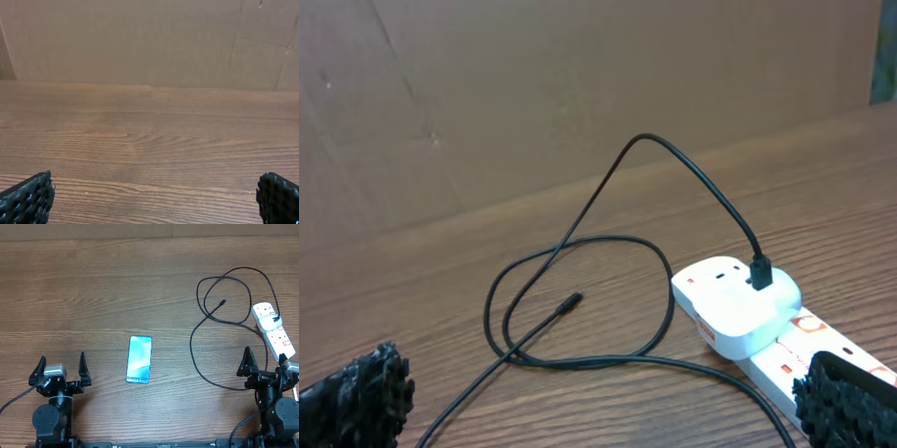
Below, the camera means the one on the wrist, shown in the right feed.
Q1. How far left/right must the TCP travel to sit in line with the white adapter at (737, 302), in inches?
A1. 3.3 right

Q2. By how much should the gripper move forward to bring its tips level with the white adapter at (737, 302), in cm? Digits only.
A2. 15.1

